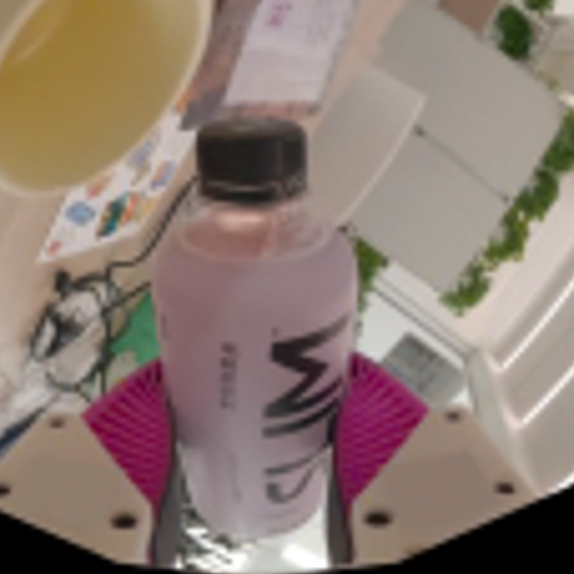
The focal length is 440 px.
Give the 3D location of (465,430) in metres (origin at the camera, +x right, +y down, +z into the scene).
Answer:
(0.044, 0.038, 0.100)

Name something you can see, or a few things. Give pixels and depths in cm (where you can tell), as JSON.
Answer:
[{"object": "pale pink water bottle", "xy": [264, 349]}, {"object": "yellow cup", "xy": [83, 62], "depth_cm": 15.1}]

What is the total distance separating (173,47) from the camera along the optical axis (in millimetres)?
149

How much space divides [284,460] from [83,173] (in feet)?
0.41

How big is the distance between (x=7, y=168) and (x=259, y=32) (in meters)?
0.26

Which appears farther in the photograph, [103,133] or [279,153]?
[103,133]

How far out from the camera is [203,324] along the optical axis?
9.9 centimetres

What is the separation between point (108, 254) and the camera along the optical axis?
0.42 meters

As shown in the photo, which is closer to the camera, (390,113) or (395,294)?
(390,113)

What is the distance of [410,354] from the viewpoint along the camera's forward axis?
263.90 inches

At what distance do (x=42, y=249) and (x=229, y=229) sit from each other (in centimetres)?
27.5

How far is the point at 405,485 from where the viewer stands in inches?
3.33

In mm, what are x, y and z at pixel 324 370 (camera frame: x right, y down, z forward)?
(9, 21, 109)

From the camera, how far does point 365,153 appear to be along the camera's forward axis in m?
0.91

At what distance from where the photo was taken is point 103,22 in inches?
5.73

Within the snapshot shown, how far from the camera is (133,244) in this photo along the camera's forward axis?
17.84 inches

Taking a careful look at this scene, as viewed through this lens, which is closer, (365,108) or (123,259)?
(123,259)

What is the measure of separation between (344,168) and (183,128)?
645mm
